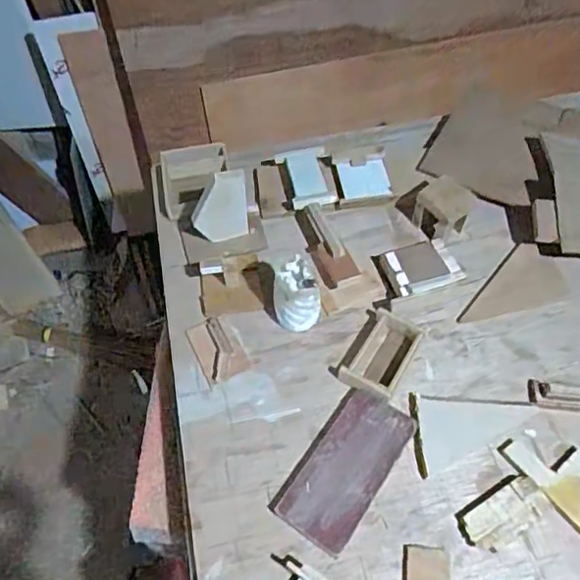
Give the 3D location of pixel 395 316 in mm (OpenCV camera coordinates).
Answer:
(151, 38, 821)

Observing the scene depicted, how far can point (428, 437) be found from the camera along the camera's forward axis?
0.738m

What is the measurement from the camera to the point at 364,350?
0.813m

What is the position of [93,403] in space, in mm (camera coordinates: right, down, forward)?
(-565, 328, 1660)

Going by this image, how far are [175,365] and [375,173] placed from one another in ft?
1.507

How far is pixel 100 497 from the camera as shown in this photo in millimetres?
1525

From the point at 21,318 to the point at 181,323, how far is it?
1.097 metres

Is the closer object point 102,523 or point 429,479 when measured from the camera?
point 429,479

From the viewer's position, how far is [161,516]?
2.594 ft

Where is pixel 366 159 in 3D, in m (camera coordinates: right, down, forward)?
(0.130, -0.221, 0.973)

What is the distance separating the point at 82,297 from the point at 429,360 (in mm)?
1334

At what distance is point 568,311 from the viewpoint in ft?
2.754

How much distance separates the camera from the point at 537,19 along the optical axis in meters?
1.551

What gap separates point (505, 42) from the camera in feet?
5.120

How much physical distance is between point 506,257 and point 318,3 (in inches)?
35.96

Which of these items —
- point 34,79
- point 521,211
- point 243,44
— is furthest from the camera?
point 34,79

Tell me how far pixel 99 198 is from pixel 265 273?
1.110m

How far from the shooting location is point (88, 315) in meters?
1.801

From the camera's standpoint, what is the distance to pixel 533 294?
85.9 cm

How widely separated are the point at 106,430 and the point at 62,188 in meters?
0.795

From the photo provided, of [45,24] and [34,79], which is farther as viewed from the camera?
[34,79]

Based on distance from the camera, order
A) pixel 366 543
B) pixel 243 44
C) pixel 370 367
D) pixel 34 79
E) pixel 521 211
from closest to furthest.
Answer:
pixel 366 543, pixel 370 367, pixel 521 211, pixel 243 44, pixel 34 79

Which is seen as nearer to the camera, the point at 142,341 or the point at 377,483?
the point at 377,483
